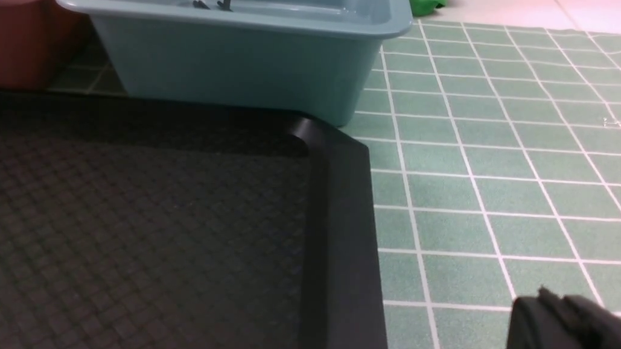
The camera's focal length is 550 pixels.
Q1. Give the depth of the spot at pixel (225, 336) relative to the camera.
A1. Around 284mm.

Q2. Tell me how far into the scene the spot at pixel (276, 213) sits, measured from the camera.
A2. Its depth is about 372mm.

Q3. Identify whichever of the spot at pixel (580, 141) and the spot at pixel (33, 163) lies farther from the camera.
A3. The more distant is the spot at pixel (580, 141).

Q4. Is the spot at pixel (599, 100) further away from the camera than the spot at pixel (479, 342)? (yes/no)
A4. yes

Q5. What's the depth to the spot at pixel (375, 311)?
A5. Maybe 256mm.

